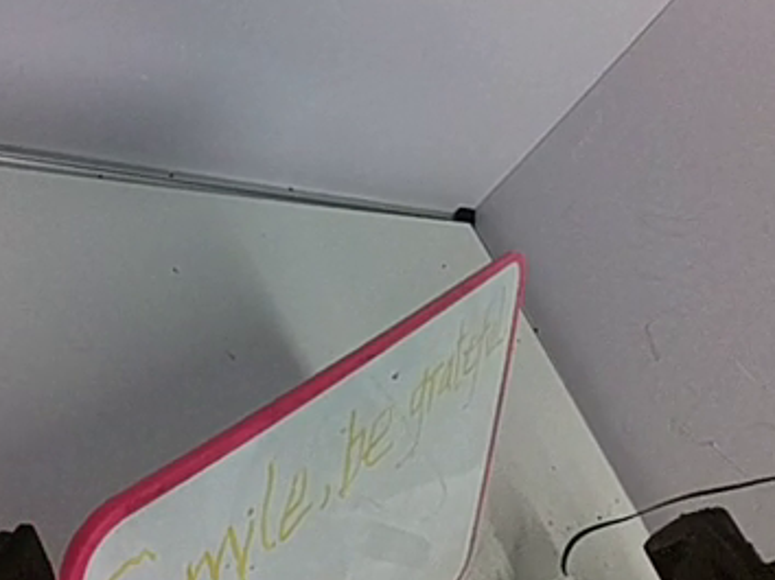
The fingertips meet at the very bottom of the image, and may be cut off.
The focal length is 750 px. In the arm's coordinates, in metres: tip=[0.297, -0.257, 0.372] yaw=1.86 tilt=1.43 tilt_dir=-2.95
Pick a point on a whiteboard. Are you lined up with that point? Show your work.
Whiteboard: at (342, 563)
Where the gripper would land if lowered vertically: below the picture
Error right in the picture ≈ 0.131 m
Error up in the picture ≈ 0.127 m
Picture right, in the arm's axes = (cos(yaw), sin(yaw)) = (cos(1.86), sin(1.86)) = (-0.285, 0.958)
Picture up, in the arm's axes = (-sin(yaw), cos(yaw)) = (-0.958, -0.285)
Move = error right · picture right + error up · picture up = 0.131 · (-0.285, 0.958) + 0.127 · (-0.958, -0.285) = (-0.159, 0.089) m
Goal = tip + move = (0.297, -0.257) + (-0.159, 0.089) = (0.138, -0.168) m
Length of the move = √((-0.159)² + 0.089²) = 0.182 m
Lined up (within 0.02 m)? 0.182 ≥ 0.02, so no
